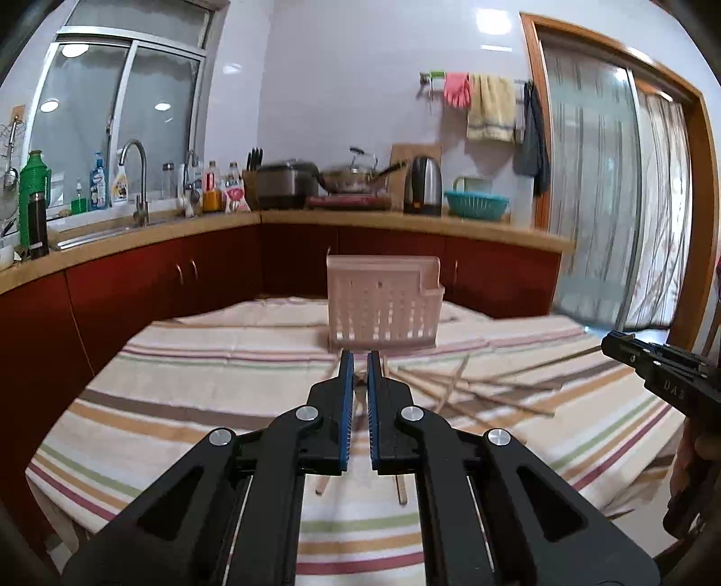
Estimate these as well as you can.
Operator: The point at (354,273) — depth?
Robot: The estimated depth of the point at (354,273) from the camera is 39.6 cm.
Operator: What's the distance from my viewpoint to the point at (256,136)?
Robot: The image puts the point at (256,136) at a depth of 157.4 cm.
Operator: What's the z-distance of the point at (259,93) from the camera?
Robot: The point at (259,93) is at a depth of 147.3 cm.
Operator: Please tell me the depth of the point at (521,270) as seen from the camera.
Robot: Seen from the camera, the point at (521,270) lies at a depth of 74.0 cm.
